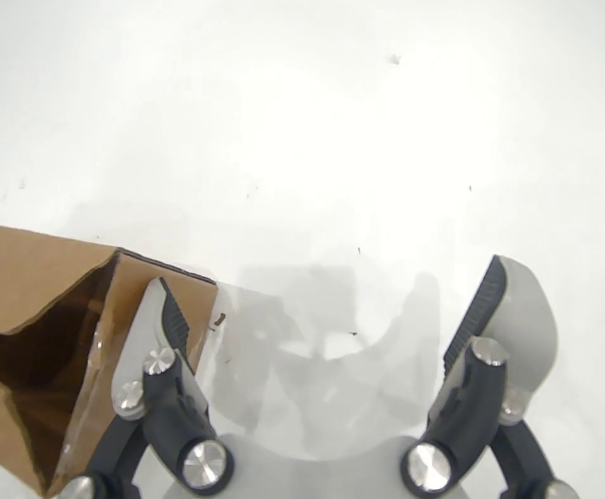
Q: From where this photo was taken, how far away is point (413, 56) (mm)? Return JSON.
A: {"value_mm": 208}
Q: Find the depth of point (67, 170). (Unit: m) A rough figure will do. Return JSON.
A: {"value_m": 0.22}
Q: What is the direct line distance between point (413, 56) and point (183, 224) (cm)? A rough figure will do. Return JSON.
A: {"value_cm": 19}
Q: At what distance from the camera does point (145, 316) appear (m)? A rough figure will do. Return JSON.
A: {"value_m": 0.09}
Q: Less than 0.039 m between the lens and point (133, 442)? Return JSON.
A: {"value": false}
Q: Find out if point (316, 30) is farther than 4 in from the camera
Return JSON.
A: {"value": true}
